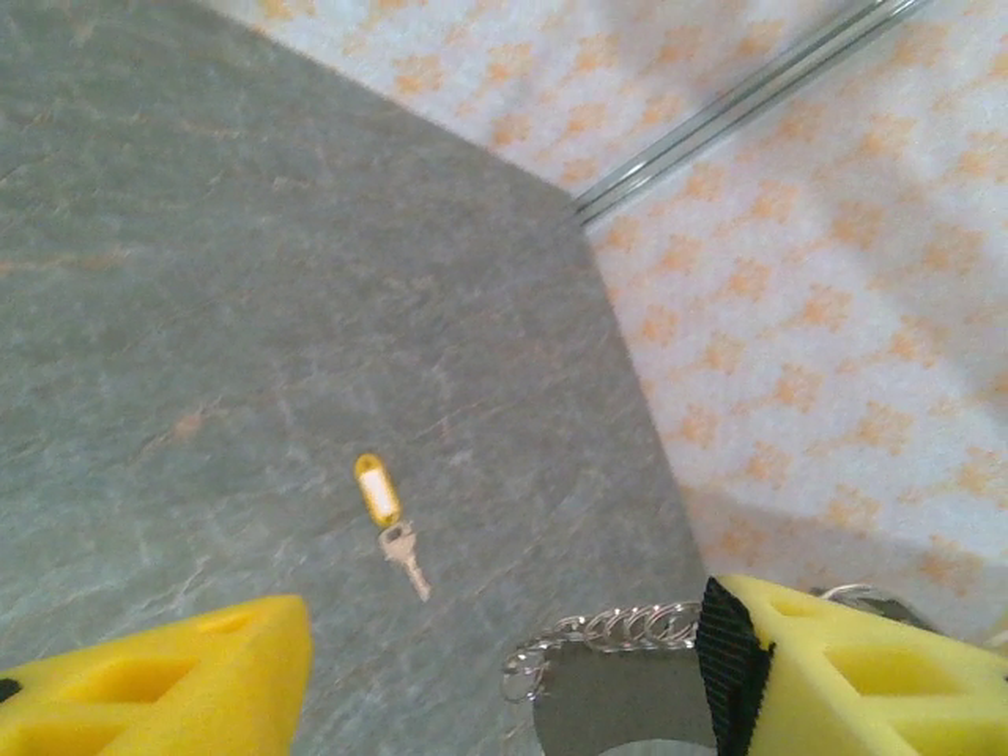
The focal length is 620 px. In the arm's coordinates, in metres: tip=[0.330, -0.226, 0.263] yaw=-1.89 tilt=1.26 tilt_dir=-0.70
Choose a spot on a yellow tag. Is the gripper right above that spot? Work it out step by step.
Yellow tag: at (375, 492)
Where the gripper would land: (11, 744)
Offset right in the picture ~ 0.141 m
Offset up in the picture ~ 0.151 m
Picture right, in the arm's axes = (cos(yaw), sin(yaw)) = (cos(-1.89), sin(-1.89)) = (-0.314, -0.949)
Picture up, in the arm's axes = (-sin(yaw), cos(yaw)) = (0.949, -0.314)
Move = offset right * picture right + offset up * picture up = 0.141 * (-0.314, -0.949) + 0.151 * (0.949, -0.314) = (0.099, -0.181) m
New position = tip + move = (0.330, -0.226) + (0.099, -0.181) = (0.429, -0.407) m
Length of the move = sqrt(0.099**2 + (-0.181)**2) = 0.206 m
Lined up (within 0.02 m)? 0.206 >= 0.02, so no
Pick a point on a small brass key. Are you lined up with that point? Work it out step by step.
Small brass key: at (407, 561)
Where the gripper would land: (11, 744)
Offset right in the picture ~ 0.174 m
Offset up in the picture ~ 0.115 m
Picture right, in the arm's axes = (cos(yaw), sin(yaw)) = (cos(-1.89), sin(-1.89)) = (-0.314, -0.949)
Picture up, in the arm's axes = (-sin(yaw), cos(yaw)) = (0.949, -0.314)
Move = offset right * picture right + offset up * picture up = 0.174 * (-0.314, -0.949) + 0.115 * (0.949, -0.314) = (0.054, -0.201) m
New position = tip + move = (0.330, -0.226) + (0.054, -0.201) = (0.384, -0.427) m
Length of the move = sqrt(0.054**2 + (-0.201)**2) = 0.208 m
Lined up (within 0.02 m)? 0.208 >= 0.02, so no
